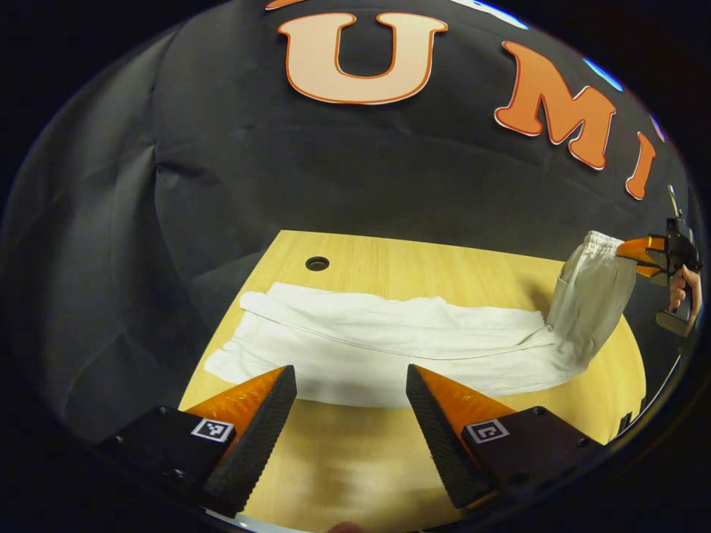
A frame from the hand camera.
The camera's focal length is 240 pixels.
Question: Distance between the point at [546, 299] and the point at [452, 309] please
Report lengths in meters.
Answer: 0.305 m

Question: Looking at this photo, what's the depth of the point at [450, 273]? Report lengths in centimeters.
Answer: 53.8 cm

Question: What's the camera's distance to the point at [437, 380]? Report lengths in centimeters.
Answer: 11.6 cm

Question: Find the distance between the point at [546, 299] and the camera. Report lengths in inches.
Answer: 18.2 in

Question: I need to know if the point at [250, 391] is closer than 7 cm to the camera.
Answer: no

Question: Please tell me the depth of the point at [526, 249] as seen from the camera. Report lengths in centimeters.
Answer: 58.0 cm

